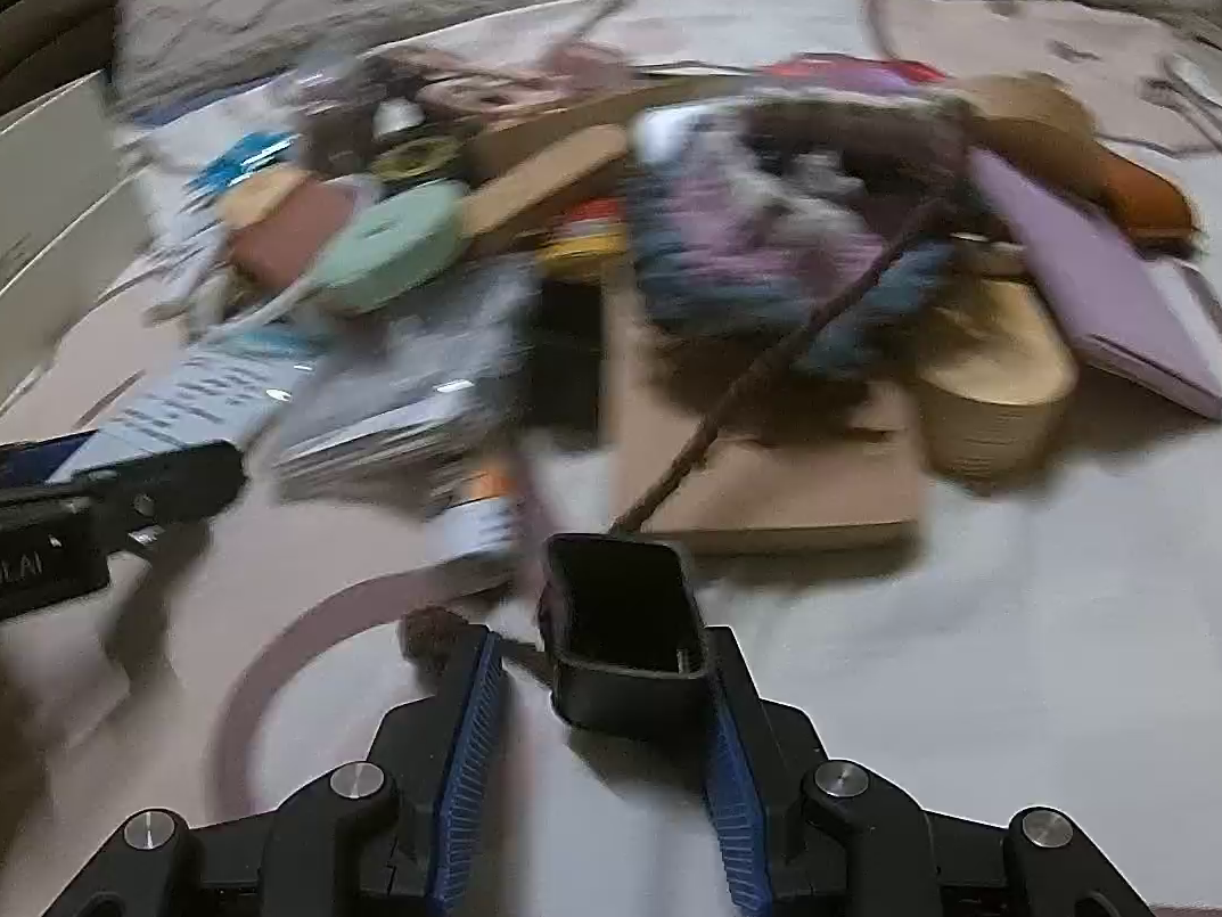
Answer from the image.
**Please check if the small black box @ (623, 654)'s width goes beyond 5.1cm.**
No

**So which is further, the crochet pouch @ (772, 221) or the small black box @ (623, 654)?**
That would be the crochet pouch.

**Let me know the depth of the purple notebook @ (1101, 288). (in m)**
The camera is 0.135m from the purple notebook @ (1101, 288).

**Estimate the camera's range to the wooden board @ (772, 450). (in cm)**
Approximately 13.5cm.

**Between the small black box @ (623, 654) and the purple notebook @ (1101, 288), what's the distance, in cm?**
My estimate is 14.2cm.

